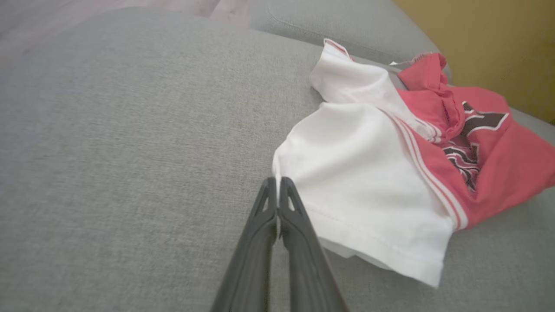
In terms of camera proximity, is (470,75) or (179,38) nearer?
(179,38)

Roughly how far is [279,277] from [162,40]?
0.893 ft

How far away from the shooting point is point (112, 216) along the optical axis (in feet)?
0.393

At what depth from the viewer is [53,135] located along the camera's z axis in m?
0.141

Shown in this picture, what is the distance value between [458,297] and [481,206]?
0.232ft

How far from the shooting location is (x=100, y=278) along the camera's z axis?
10.4 centimetres

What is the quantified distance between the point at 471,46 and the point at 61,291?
2.917 feet

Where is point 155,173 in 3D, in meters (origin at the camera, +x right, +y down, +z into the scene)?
(-0.081, 0.005, 0.139)

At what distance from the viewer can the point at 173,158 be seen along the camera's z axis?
0.483 ft

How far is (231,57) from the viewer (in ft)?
0.786

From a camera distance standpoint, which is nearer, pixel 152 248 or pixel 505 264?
pixel 152 248

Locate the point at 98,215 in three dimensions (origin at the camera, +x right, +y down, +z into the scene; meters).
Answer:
(-0.103, 0.029, 0.119)

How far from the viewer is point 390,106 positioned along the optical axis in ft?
0.617

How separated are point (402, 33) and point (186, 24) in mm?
552

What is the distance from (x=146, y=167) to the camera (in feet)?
0.459

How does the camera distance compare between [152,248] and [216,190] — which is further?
[216,190]

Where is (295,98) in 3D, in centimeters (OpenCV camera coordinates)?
(1.9, -6.9, 21.5)

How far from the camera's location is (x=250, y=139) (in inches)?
6.72

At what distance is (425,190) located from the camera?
14.1 centimetres

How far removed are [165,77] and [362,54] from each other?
0.467 m

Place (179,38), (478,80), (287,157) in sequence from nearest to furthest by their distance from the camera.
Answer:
(287,157) → (179,38) → (478,80)

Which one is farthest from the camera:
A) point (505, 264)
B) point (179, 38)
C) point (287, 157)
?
point (179, 38)

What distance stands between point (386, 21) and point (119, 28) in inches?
24.17
